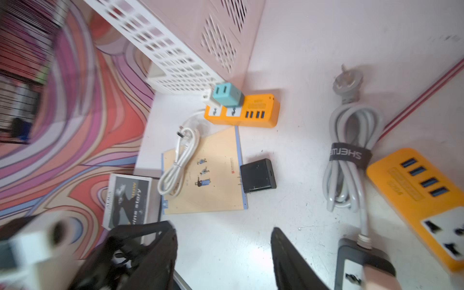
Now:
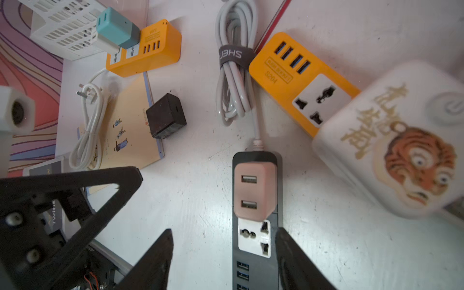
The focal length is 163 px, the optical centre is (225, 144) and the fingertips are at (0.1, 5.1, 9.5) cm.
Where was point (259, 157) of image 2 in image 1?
[372, 262]
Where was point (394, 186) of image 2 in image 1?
out of view
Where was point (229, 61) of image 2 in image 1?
[348, 160]
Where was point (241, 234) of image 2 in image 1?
out of view
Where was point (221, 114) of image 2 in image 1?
[332, 202]
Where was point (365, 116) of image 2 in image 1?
out of view
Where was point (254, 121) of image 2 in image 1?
[361, 215]
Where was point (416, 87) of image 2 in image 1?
out of view
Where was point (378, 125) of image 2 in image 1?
out of view
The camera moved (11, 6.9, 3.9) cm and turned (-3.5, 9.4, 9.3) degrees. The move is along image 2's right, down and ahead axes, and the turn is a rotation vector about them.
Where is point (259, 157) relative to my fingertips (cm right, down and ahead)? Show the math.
Same point in image 1: (372, 262)
Lens distortion: small
Without the rotation = (372, 262) rotated by (3.5, -9.4, -9.3) degrees = (339, 215)
Shift in x = 339 − 259 = 80 px
Pixels from centre = 339 − 225 = 114 px
Depth = (focal length × move right − pixels from centre × move ahead) / shift = (163 × 11 − 114 × 3.9) / 80 = (1793 − 444.6) / 80 = 1348.4 / 80 = 16.9 cm
Right of the camera = (x − centre x) × depth / focal length = (259 − 225) × 16.9 / 163 = 3.5 cm
Down from the camera = (y − centre y) × depth / focal length = (157 − 144) × 16.9 / 163 = 1.3 cm
Offset = (right, down, depth) − fingertips = (3.5, 1.3, 16.9) − (0.1, 5.1, 9.5) = (3.4, -3.8, 7.4) cm
Between the fingers? no
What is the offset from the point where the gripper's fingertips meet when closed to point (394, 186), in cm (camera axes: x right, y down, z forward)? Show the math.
Same point in image 1: out of view, so can't triangulate
Estimated depth ≈ 7.6 cm
Right of the camera ≈ 8.0 cm
Down from the camera ≈ 1.8 cm
Offset = (right, down, depth) − fingertips = (8.0, 1.8, 7.6) − (0.1, 5.1, 9.5) = (7.9, -3.3, -1.9) cm
Between the fingers? no
